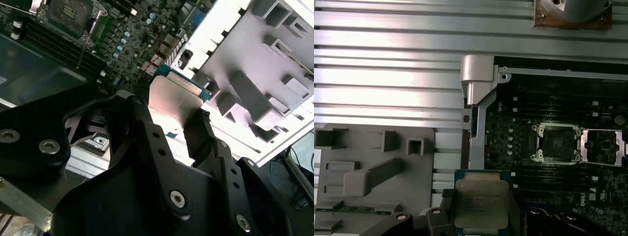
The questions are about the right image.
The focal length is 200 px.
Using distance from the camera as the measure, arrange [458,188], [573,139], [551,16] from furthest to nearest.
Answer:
[551,16] > [573,139] > [458,188]

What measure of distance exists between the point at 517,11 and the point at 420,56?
0.729 ft

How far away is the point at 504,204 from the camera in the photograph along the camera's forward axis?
0.495 ft

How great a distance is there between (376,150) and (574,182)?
0.365 meters

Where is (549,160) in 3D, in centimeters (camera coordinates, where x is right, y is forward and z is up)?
(14.8, 36.0, -7.4)

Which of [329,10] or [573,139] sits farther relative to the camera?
[329,10]

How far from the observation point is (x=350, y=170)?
1.193ft

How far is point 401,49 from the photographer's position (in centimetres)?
39.6

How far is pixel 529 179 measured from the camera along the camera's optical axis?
0.357 meters

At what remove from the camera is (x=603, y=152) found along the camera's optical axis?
36.2 centimetres

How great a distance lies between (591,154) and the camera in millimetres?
363

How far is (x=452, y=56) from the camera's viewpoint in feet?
1.295

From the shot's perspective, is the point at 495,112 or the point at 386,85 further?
the point at 386,85

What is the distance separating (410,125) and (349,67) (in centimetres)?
17.7

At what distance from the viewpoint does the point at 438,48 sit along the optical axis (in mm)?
396

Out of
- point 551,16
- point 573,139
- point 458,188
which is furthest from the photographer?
point 551,16

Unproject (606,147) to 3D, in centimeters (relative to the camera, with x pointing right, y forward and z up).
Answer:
(25.5, 36.1, -5.1)

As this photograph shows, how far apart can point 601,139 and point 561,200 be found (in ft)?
0.445

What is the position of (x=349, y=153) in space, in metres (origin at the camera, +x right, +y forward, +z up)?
(-0.234, 0.375, -0.066)

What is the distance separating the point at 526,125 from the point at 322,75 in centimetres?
41.9

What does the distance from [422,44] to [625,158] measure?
1.385ft

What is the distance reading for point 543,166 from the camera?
0.360m

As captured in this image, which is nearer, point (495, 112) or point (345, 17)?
point (495, 112)
